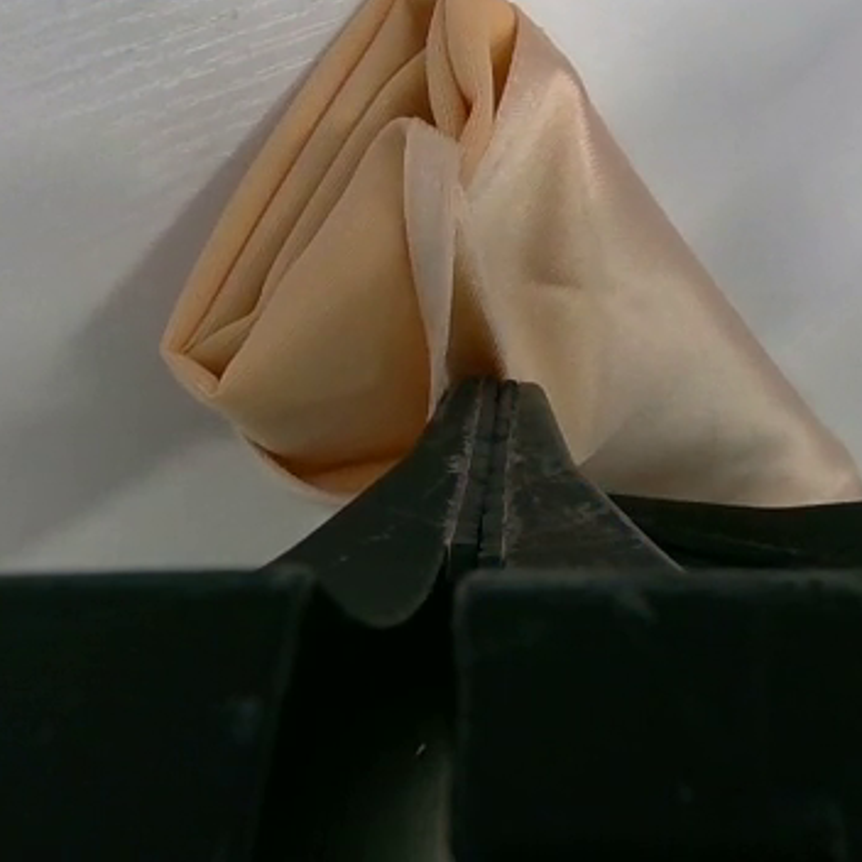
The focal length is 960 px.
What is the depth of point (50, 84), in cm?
13.2
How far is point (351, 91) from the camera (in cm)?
15.5
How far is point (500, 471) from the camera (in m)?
0.102
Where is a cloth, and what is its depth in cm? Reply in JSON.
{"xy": [442, 221], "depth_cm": 14.5}
